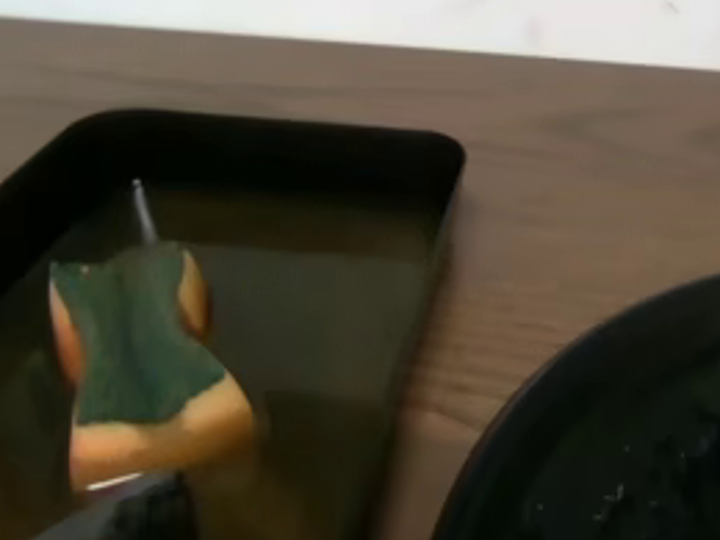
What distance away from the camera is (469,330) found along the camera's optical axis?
0.37 meters

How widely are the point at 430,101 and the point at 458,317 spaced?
0.21 m

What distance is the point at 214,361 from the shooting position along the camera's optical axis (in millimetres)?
328

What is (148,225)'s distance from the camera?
449 millimetres

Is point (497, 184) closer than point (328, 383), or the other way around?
point (328, 383)

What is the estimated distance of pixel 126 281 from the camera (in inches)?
14.33

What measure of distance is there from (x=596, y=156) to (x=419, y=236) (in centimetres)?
12.8

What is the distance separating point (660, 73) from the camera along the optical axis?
0.57 metres

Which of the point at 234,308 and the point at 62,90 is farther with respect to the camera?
the point at 62,90

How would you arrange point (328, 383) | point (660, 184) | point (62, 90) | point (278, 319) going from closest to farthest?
point (328, 383)
point (278, 319)
point (660, 184)
point (62, 90)

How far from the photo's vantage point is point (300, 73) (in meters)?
0.59

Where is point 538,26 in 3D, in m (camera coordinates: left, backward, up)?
(-0.119, -0.589, 0.164)

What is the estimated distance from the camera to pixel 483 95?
1.823 ft

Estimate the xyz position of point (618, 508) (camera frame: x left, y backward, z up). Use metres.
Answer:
(-0.085, -0.290, -0.079)

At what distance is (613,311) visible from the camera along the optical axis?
1.233 feet

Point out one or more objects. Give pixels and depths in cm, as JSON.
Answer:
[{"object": "sponge", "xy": [139, 355], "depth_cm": 33.4}]

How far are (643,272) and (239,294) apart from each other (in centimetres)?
17.7

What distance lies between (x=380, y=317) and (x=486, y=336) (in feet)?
0.14
